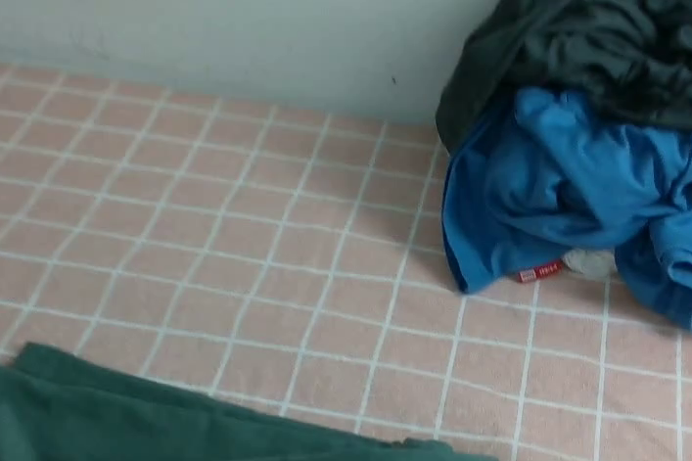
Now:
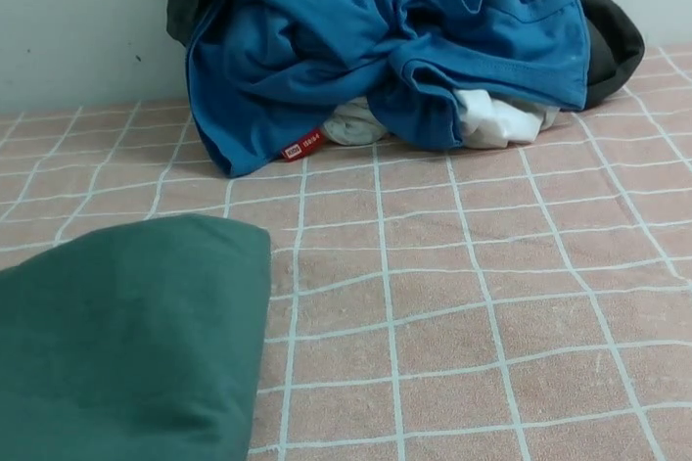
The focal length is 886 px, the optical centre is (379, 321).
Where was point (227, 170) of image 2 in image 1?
[462, 287]
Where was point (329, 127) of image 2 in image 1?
[568, 257]
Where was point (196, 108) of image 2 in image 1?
[446, 211]
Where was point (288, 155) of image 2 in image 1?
[522, 277]
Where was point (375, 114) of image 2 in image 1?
[618, 263]
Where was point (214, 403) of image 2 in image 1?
out of view
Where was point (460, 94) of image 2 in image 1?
out of view
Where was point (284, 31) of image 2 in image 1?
[553, 187]
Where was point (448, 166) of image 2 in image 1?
[677, 347]
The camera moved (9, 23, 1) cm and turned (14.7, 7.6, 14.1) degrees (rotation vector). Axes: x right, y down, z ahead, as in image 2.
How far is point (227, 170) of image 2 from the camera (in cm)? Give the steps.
Same point in image 1: (462, 287)
Lens distortion: small
Corrected for the turn = (462, 287) rotated by (-14.7, -7.6, -14.1) degrees = (363, 510)
Disparity in y = 510 - 170 = 340 px
Pixels from centre = 510 - 321 = 189 px
Depth = (focal length * move down - pixels from centre * move ahead) / disparity = (886 * 23 - 189 * 1) / 340 = (20378 - 189) / 340 = 20189 / 340 = 59.4 cm
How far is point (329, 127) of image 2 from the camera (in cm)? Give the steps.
Same point in image 1: (568, 257)
Lens distortion: small
Corrected for the turn = (568, 257) rotated by (-14.7, -7.6, -14.1) degrees = (456, 454)
Disparity in y = 454 - 127 = 327 px
Pixels from centre = 454 - 321 = 133 px
Depth = (focal length * move down - pixels from centre * move ahead) / disparity = (886 * 23 - 133 * 1) / 327 = (20378 - 133) / 327 = 20245 / 327 = 61.9 cm
